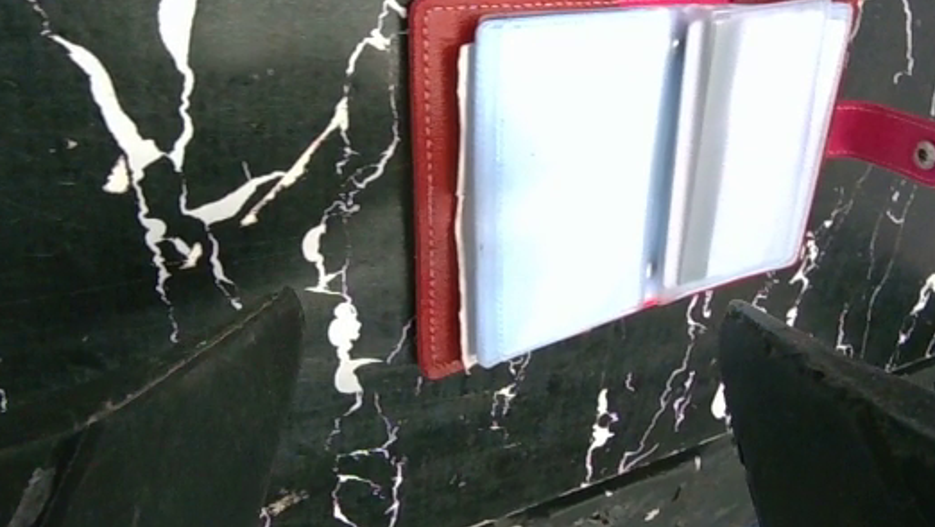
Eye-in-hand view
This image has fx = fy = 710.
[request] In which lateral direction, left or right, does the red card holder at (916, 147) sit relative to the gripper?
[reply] right
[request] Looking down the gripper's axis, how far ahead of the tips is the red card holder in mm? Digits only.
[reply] 89
